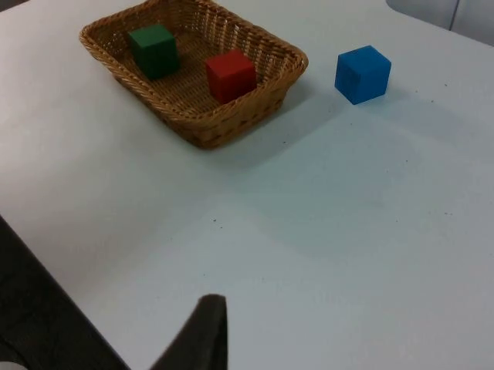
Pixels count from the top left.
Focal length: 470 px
Which side edge of the image is the blue cube at (363,69) not nearer to than the green cube at (153,45), left or right?
=> left
If a vertical crop line were drawn between the red cube at (230,71) and the green cube at (153,45), which side, right or left, should you keep to retain the red cube at (230,71)?
=> right
Cutting the print down the middle and keeping only the left piece, would you still have most of the blue cube at (363,69)?
=> no
